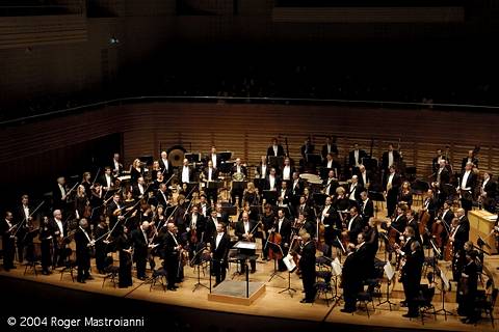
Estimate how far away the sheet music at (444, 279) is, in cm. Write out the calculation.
Edges: (439, 267), (445, 291)
Actual span ≈ 40.0 cm
Span in the image = √((445 - 439)² + (291 - 267)²) = 25 px
Focal length ≈ 770 px
Depth = focal length · actual span / span in the image = 770 · 40.0 / 25 = 1232.0 cm
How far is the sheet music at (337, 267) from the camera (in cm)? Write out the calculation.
Edges: (336, 257), (339, 276)
Actual span ≈ 33.2 cm
Span in the image = √((339 - 336)² + (276 - 257)²) = 19 px
Depth = focal length · actual span / span in the image = 770 · 33.2 / 19 = 1345.5 cm
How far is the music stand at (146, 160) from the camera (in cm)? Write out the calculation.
Edges: (138, 158), (153, 159)
Actual span ≈ 38.7 cm
Span in the image = √((153 - 138)² + (159 - 158)²) = 15 px
Depth = focal length · actual span / span in the image = 770 · 38.7 / 15 = 1986.6 cm
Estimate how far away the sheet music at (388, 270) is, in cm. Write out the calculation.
Edges: (388, 261), (390, 280)
Actual span ≈ 32.4 cm
Span in the image = √((390 - 388)² + (280 - 261)²) = 19 px
Depth = focal length · actual span / span in the image = 770 · 32.4 / 19 = 1313.1 cm
